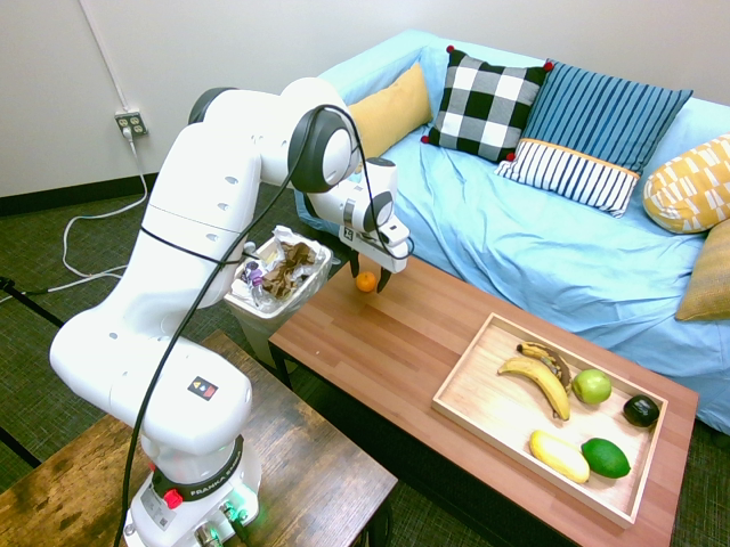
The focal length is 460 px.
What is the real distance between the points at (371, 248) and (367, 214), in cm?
19.8
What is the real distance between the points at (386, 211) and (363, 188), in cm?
6.8
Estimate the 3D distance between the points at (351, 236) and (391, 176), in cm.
22.2
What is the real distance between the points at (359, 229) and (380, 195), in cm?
8.3
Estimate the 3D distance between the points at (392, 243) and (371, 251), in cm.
9.7
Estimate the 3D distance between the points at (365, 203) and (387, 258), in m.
0.201
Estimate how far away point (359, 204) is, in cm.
94.0
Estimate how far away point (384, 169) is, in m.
0.977
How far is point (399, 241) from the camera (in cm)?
106.0
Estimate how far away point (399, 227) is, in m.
1.077
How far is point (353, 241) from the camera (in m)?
1.162
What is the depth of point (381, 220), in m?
0.966
